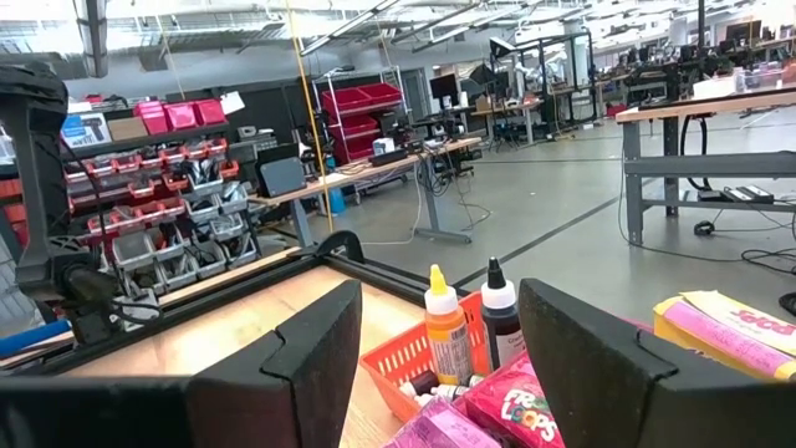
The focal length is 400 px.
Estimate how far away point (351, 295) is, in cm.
9.3
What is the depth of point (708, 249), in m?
2.27
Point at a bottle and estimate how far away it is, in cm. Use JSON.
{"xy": [445, 322], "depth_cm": 33.8}
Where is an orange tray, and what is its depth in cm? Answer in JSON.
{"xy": [396, 361], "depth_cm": 36.3}
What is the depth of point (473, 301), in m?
0.41
